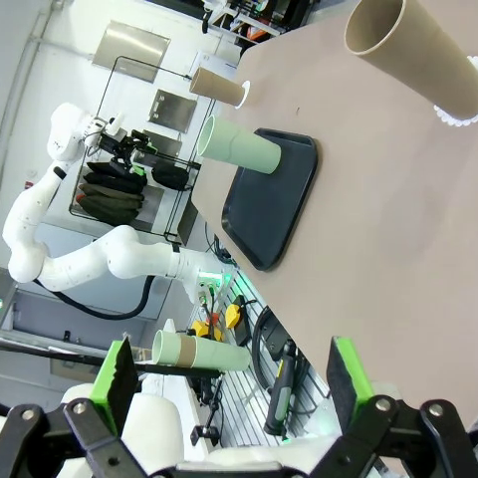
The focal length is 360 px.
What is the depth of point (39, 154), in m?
4.005
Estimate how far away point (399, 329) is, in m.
0.362
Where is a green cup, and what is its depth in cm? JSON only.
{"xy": [223, 141], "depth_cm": 66.6}
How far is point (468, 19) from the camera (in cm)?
31.2
